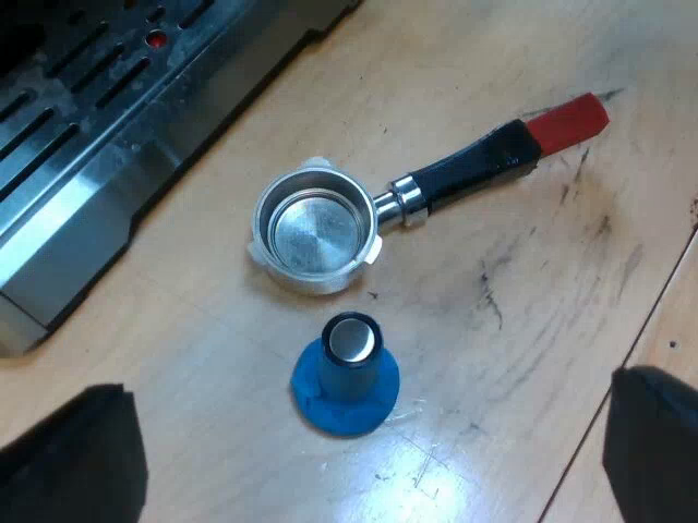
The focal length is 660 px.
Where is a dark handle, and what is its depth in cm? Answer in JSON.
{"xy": [505, 155], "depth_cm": 35.1}
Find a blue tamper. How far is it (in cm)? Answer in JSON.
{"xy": [345, 380], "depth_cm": 26.6}
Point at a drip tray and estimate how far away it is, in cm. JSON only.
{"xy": [120, 89], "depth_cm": 31.7}
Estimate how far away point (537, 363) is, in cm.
33.2
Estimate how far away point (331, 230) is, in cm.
33.1
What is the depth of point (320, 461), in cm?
30.6
